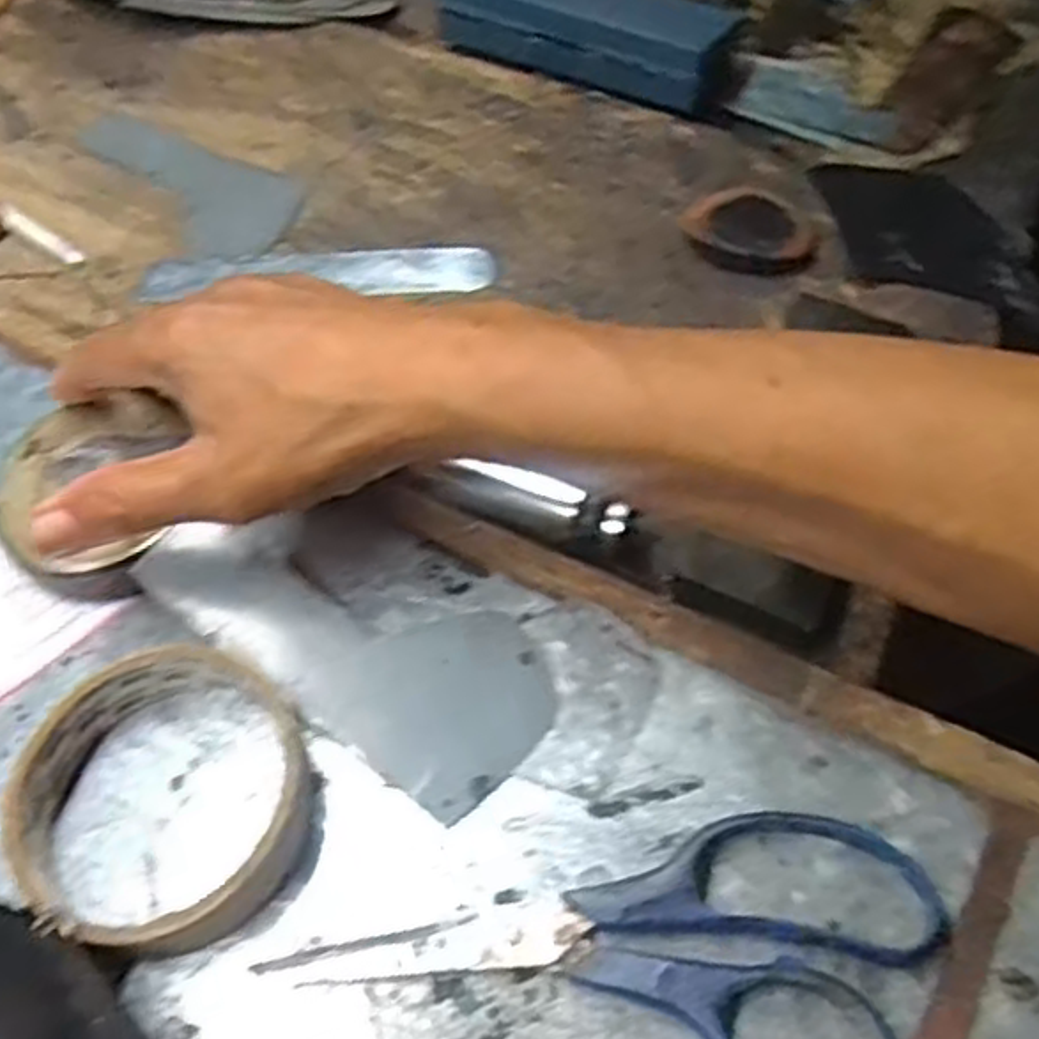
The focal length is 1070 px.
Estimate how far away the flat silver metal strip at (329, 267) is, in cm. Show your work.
Endpoints: (143, 278), (498, 269)
Real size ≈ 16.1 cm
Apparent size = √((498 − 143)² + (278 − 269)²) = 355 px
Depth = focal length × real size ÷ apparent size = 1070 × 16.1 ÷ 355 = 48.5 cm
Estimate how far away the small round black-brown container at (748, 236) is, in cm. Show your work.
Endpoints: (680, 216), (818, 244)
Real size ≈ 6.3 cm
Apparent size = √((818 − 680)² + (244 − 216)²) = 141 px
Depth = focal length × real size ÷ apparent size = 1070 × 6.3 ÷ 141 = 47.8 cm
